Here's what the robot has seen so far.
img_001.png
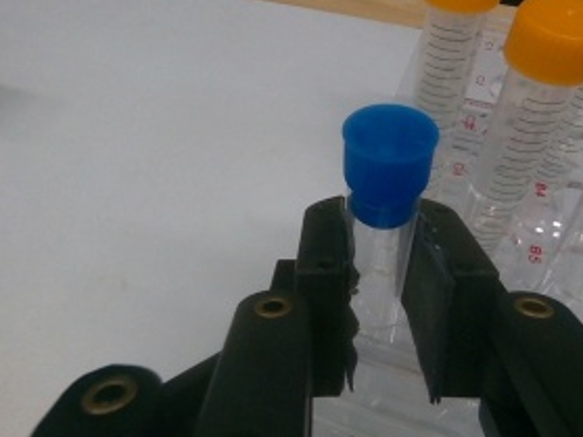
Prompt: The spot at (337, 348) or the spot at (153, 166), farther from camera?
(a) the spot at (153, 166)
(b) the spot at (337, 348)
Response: (a) the spot at (153, 166)

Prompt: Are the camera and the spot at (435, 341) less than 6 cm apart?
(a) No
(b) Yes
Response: (a) No

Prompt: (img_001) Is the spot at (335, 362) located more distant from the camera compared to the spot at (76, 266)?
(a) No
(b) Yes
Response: (a) No

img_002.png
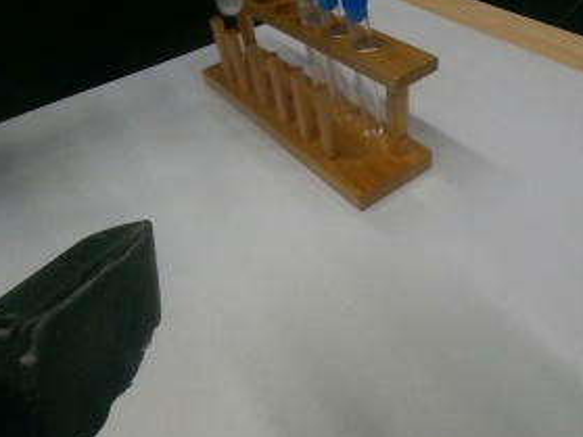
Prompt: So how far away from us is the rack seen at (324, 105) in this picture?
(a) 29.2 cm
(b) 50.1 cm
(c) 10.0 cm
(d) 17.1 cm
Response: (a) 29.2 cm

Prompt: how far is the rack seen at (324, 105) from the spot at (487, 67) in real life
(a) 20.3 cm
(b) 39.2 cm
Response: (a) 20.3 cm

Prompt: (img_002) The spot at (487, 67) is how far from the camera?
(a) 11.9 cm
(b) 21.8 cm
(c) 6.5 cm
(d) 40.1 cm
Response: (d) 40.1 cm

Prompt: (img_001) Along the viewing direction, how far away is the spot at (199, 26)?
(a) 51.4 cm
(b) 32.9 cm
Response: (b) 32.9 cm

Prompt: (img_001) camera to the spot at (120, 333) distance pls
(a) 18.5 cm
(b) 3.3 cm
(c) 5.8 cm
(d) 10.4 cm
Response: (a) 18.5 cm

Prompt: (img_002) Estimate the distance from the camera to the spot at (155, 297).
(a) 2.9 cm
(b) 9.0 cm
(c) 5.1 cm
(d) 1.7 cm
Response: (b) 9.0 cm

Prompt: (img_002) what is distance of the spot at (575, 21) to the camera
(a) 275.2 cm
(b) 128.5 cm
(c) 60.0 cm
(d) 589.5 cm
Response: (b) 128.5 cm

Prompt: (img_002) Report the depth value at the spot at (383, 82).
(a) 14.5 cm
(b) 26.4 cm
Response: (b) 26.4 cm

